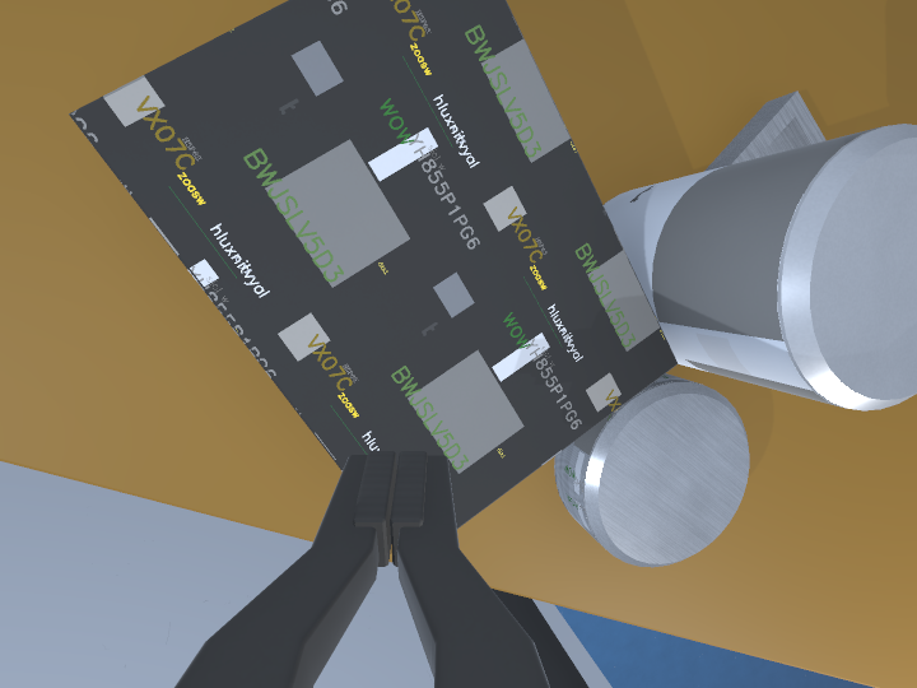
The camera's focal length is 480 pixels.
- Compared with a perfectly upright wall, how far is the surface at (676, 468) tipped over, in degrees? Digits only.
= 90
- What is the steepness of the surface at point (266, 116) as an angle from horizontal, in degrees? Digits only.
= 0
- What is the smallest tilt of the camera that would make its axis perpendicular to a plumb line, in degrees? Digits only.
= 72
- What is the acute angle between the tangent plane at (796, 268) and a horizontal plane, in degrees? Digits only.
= 45
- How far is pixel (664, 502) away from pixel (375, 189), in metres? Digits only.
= 0.174
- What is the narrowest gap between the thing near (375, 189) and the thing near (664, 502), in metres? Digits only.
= 0.020
